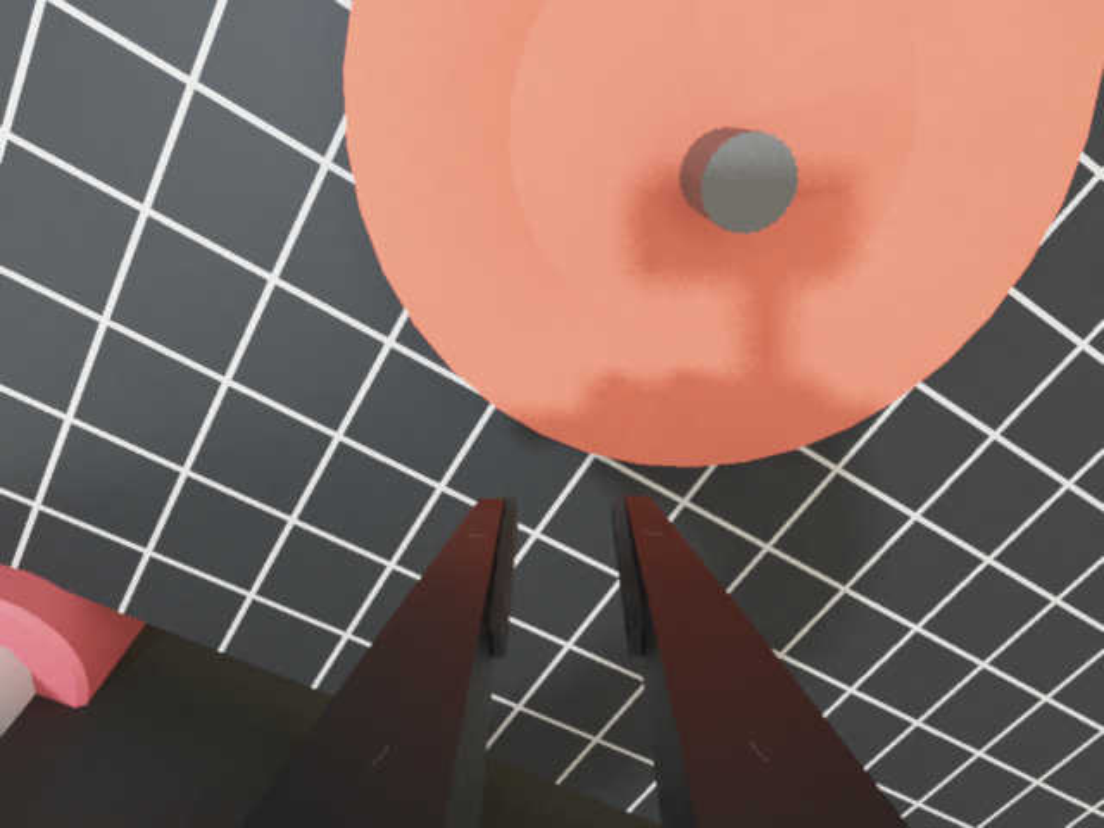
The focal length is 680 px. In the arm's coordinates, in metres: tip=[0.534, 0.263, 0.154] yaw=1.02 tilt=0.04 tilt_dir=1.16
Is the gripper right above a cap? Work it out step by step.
Cap: at (739, 178)
Going straight down, the gripper lands at: (545, 297)
Error right in the picture ≈ 0.057 m
Error up in the picture ≈ 0.041 m
Picture right, in the arm's axes = (cos(yaw), sin(yaw)) = (cos(1.02), sin(1.02)) = (0.523, 0.852)
Picture up, in the arm's axes = (-sin(yaw), cos(yaw)) = (-0.852, 0.523)
Move = error right * picture right + error up * picture up = 0.057 * (0.523, 0.852) + 0.041 * (-0.852, 0.523) = (-0.005, 0.070) m
Target = tip + move = (0.534, 0.263) + (-0.005, 0.070) = (0.529, 0.333) m
Length of the move = sqrt((-0.005)^2 + 0.070^2) = 0.070 m
Lined up (within 0.02 m)? 0.070 >= 0.02, so no
